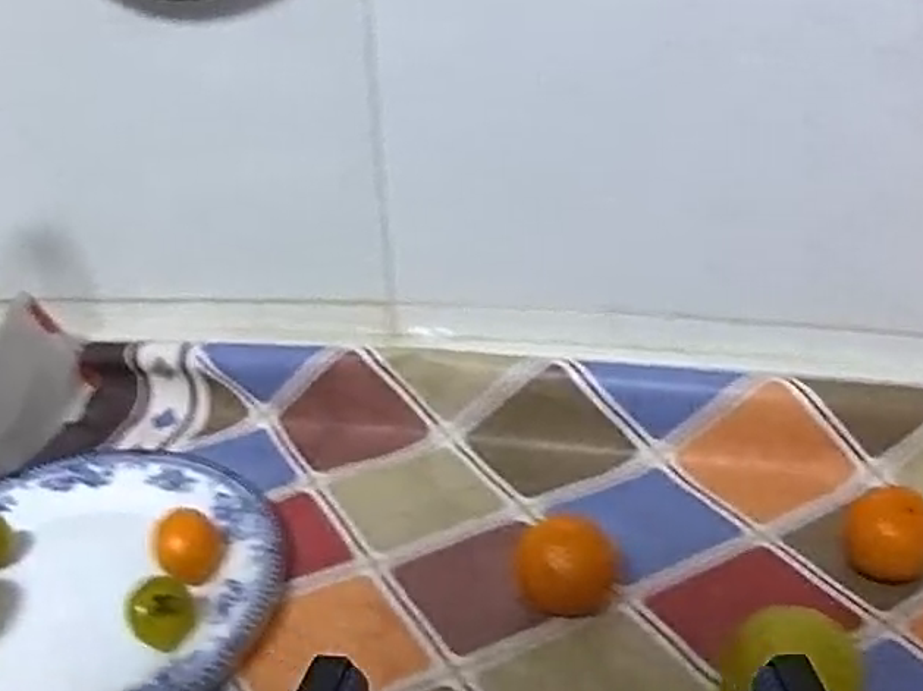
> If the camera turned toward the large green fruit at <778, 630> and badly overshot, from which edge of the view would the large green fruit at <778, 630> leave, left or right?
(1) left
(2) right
1
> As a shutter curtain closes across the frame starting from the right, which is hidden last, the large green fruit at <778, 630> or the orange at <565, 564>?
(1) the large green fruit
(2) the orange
2
